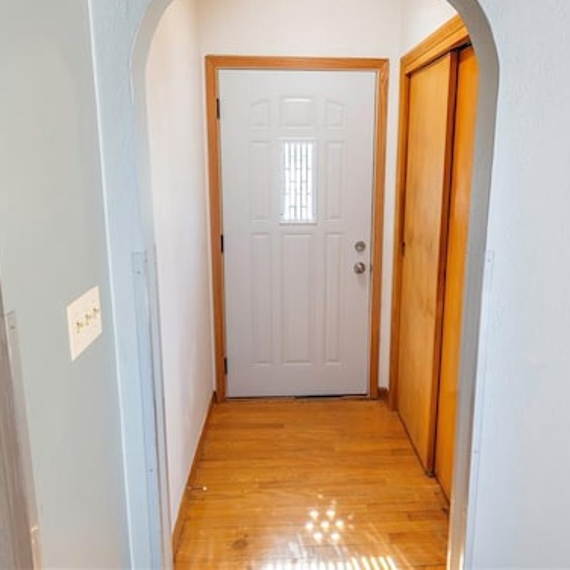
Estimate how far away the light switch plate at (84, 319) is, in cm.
99.7
